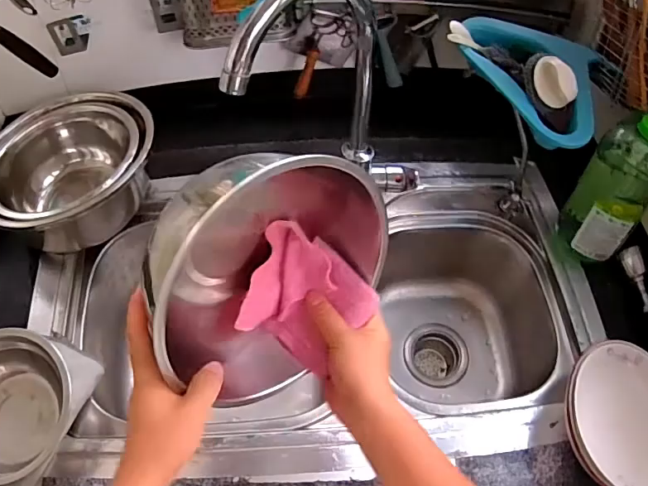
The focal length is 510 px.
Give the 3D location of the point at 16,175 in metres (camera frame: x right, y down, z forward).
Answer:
(-0.436, -0.115, 0.638)

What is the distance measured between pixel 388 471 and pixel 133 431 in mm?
206

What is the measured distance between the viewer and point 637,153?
58.3 centimetres

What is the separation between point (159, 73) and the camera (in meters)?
0.781

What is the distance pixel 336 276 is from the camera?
0.447 m

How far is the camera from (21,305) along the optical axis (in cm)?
63.0

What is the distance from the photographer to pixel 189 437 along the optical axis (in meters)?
0.328

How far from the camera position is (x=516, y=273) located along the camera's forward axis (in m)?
0.747

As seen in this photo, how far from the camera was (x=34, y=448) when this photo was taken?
19.10 inches

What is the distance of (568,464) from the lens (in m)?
0.535

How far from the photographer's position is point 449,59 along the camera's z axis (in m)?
0.821

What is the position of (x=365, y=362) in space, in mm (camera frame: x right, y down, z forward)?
(35, 96, 411)

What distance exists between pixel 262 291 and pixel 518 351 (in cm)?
50.7

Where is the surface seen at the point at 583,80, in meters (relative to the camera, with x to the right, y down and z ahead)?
(0.372, -0.239, 0.625)
